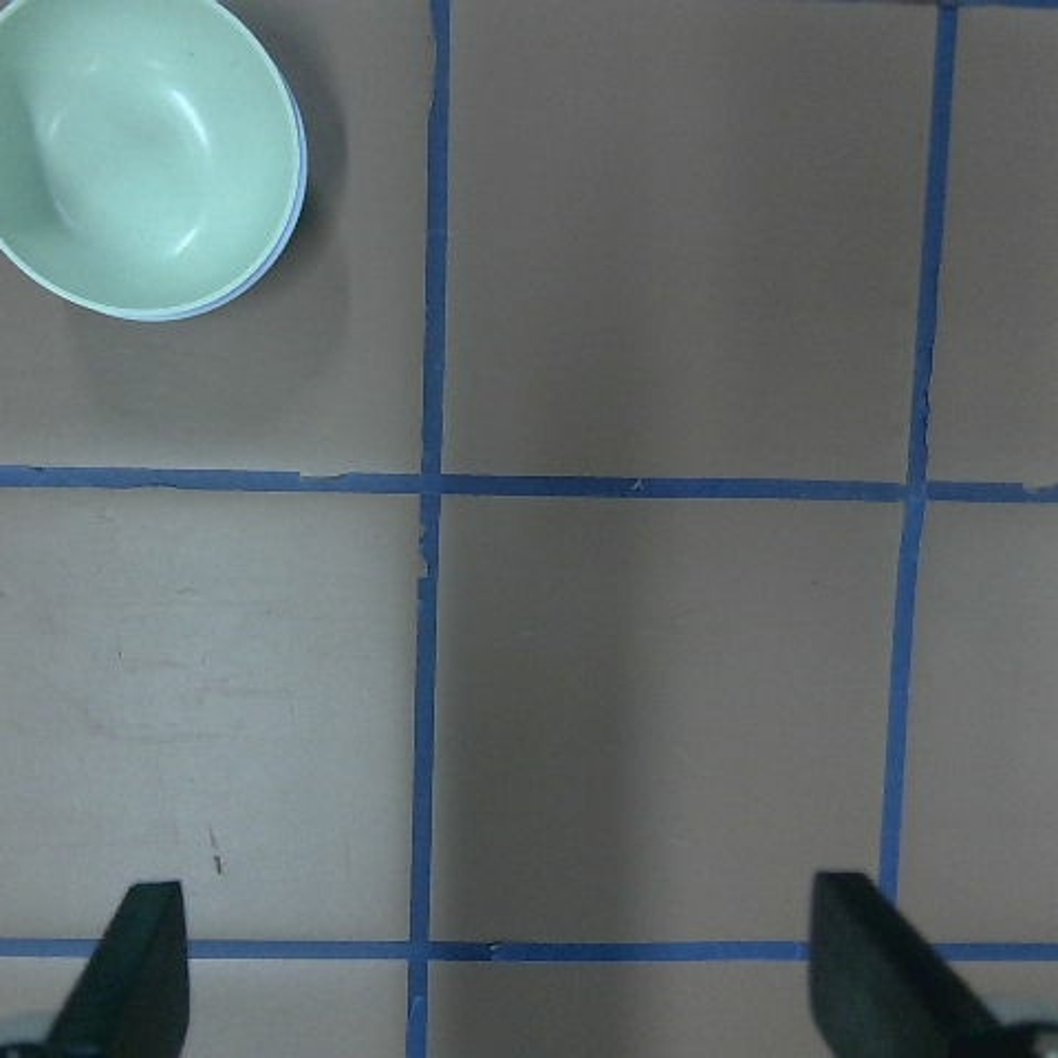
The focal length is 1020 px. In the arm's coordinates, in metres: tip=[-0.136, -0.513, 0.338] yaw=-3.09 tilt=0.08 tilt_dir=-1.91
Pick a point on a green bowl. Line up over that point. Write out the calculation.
Green bowl: pixel (126, 150)
Where the gripper would land: (422, 618)
Error right in the image ≈ -0.136 m
Error up in the image ≈ 0.225 m
Image right, in the arm's axes = (cos(yaw), sin(yaw)) = (cos(-3.09), sin(-3.09)) = (-0.999, -0.052)
Image up, in the arm's axes = (-sin(yaw), cos(yaw)) = (0.052, -0.999)
Move = error right × image right + error up × image up = -0.136 × (-0.999, -0.052) + 0.225 × (0.052, -0.999) = (0.148, -0.218) m
Target = tip + move = (-0.136, -0.513) + (0.148, -0.218) = (0.012, -0.731) m
Distance to move = √(0.148² + (-0.218)²) = 0.263 m
Already lined up (within 0.02 m)? 0.263 ≥ 0.02, so no
